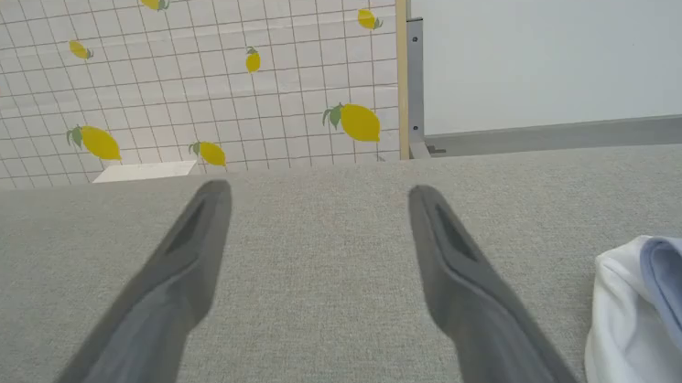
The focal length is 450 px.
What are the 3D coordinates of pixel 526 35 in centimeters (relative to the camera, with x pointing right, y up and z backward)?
(39.4, 33.3, -96.3)

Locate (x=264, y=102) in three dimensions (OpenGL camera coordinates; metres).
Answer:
(-0.151, 0.176, -0.874)

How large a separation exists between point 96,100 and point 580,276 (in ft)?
2.979

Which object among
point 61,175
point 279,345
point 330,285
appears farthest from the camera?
point 61,175

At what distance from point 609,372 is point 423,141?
0.871 metres

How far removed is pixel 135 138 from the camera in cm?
92.1

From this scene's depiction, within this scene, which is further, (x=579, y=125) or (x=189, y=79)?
(x=579, y=125)

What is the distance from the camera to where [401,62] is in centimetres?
82.5

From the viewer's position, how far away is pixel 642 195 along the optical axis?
0.361m

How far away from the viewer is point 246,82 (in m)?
0.852

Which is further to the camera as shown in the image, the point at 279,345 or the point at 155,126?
the point at 155,126

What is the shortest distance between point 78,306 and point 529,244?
11.87 inches

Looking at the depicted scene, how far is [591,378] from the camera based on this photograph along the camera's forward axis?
0.231 metres

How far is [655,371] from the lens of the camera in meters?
0.230

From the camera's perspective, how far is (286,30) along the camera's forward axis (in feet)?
2.621

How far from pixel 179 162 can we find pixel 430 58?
1.943 feet

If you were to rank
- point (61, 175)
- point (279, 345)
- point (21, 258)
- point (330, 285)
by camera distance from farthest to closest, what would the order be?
point (61, 175)
point (21, 258)
point (330, 285)
point (279, 345)

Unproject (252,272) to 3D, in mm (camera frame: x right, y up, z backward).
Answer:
(-59, -55, -304)

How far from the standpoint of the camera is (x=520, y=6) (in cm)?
93.3

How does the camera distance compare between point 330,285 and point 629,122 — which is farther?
point 629,122

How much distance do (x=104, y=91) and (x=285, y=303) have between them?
2.582ft

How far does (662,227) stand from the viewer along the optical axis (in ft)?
1.065

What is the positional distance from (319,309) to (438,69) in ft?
2.750
